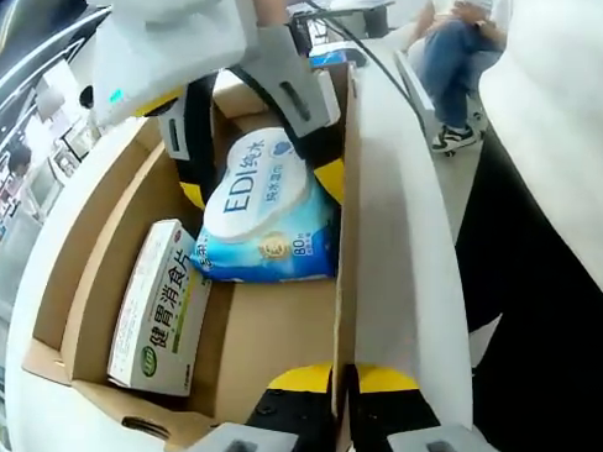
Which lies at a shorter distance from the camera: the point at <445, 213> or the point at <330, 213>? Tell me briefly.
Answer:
Should be the point at <330, 213>.
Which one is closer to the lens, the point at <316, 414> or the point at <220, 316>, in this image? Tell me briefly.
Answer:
The point at <316, 414> is nearer the lens.
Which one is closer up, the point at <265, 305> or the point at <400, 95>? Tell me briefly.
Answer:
It's the point at <265, 305>.
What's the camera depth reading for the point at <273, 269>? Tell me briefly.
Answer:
Around 162 mm.
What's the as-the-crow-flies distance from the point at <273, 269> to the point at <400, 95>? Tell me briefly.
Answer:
Straight line: 309 mm.
